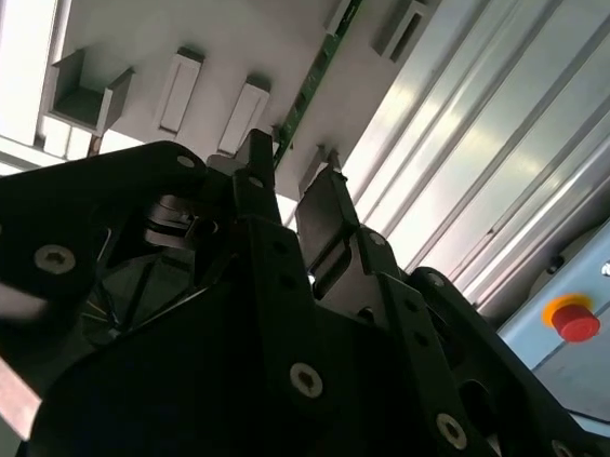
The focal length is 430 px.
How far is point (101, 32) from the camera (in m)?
0.27
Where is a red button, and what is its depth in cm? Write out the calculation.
Position in the image: (574, 322)
Opposite edges: (564, 307), (588, 339)
Size in pixels = √((588 - 564)² + (339 - 307)²) = 40 px
Actual size ≈ 3.0 cm
Depth = focal length · actual size / size in pixels = 430 · 3.0 / 40 = 32.2 cm
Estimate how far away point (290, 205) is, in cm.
34.3
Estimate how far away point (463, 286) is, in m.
0.38
